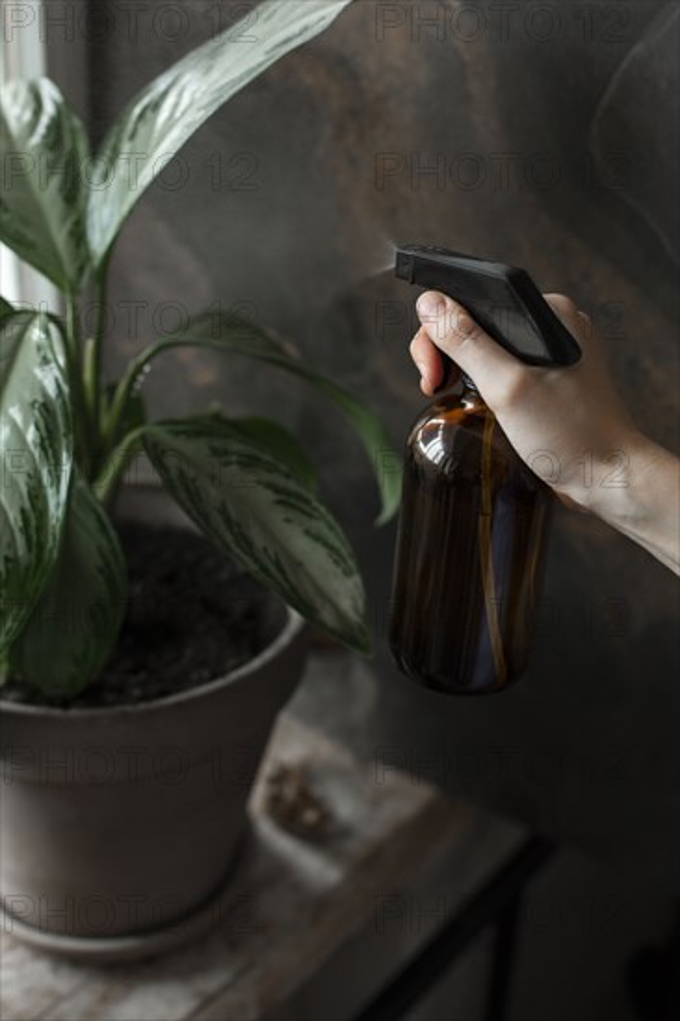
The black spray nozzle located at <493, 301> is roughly 0.031 m across.
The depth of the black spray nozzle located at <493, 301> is 0.874 m.
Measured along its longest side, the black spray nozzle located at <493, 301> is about 0.098 m.
